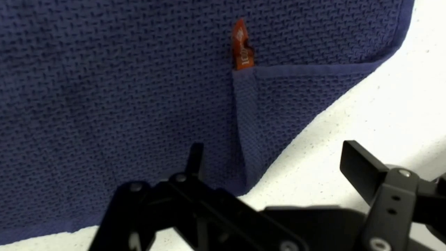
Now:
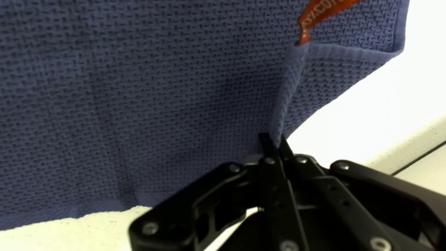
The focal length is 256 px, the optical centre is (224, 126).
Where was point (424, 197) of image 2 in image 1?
on the gripper
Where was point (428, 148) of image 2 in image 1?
out of view
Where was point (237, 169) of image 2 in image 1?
on the gripper
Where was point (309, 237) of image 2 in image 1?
on the gripper
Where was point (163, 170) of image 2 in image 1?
hidden
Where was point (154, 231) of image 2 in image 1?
on the gripper
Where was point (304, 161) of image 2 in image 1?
on the gripper
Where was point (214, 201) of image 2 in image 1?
on the gripper
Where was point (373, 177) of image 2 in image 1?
on the gripper
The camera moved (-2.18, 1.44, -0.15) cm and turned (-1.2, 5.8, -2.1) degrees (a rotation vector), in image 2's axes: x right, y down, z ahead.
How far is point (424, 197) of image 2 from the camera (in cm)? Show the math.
Same point in image 1: it moves with the camera, so can't triangulate
Depth: about 9.7 cm
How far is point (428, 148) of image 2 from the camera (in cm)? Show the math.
Same point in image 1: out of view, so can't triangulate
Depth: about 35.4 cm
